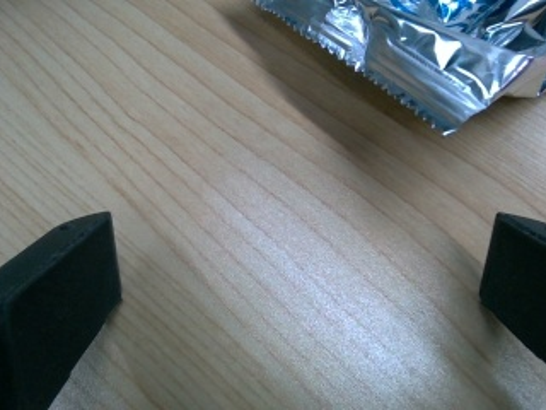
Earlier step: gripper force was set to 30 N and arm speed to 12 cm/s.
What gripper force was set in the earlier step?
The gripper force was set to 30 N.

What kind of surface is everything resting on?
A light wood-grain surface

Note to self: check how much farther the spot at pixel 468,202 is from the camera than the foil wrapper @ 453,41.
2.3 cm.

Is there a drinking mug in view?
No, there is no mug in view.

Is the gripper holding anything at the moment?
No, there is nothing between the gripper's fingers.

